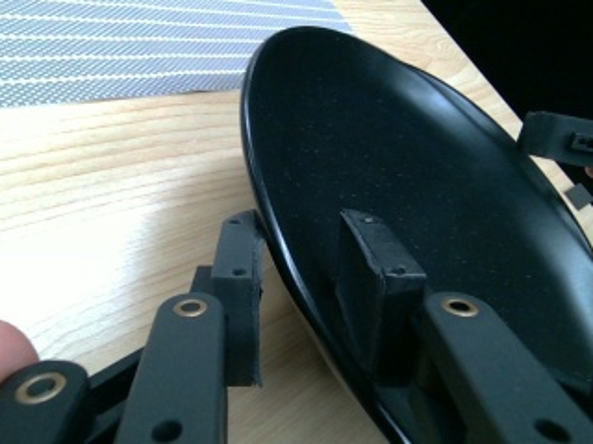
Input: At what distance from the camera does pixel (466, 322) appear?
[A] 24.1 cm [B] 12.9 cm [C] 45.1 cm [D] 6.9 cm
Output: D
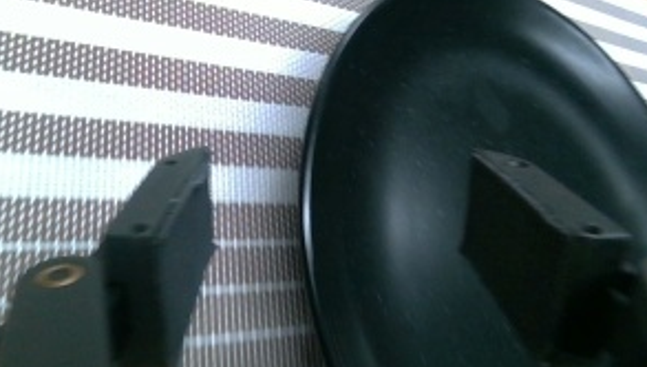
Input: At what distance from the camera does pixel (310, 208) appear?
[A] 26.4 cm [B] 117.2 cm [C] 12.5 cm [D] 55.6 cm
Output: C
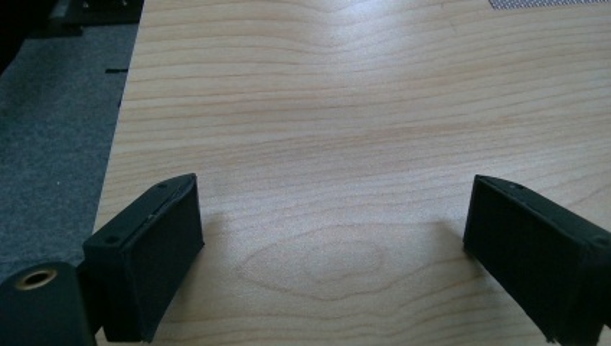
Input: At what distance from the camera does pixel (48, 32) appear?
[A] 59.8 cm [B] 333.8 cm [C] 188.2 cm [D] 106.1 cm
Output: D
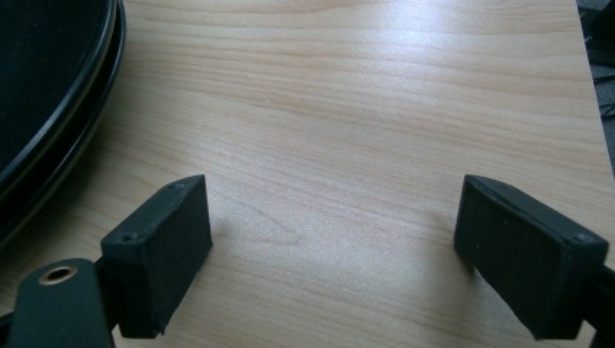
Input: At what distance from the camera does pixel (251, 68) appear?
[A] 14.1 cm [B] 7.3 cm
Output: A
